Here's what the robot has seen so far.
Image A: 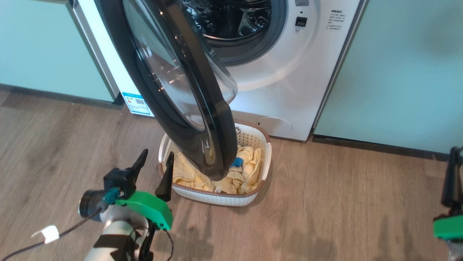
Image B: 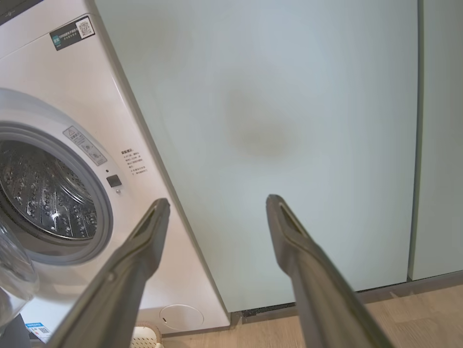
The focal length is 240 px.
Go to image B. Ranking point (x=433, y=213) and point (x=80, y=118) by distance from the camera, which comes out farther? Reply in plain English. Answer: Of the pair point (x=433, y=213) and point (x=80, y=118), the one farther out is point (x=433, y=213).
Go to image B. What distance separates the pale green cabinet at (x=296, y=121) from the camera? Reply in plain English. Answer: The pale green cabinet at (x=296, y=121) lies at roughly 38.5 cm from the camera.
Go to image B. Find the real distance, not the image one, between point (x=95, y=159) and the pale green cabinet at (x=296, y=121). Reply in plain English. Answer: The segment joining point (x=95, y=159) and the pale green cabinet at (x=296, y=121) has a length of 36.1 cm.
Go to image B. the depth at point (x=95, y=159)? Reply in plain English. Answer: The depth of point (x=95, y=159) is 42.2 cm.
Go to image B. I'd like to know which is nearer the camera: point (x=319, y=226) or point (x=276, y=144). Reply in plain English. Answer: Of point (x=276, y=144) and point (x=319, y=226), the one nearer the lens is point (x=276, y=144).
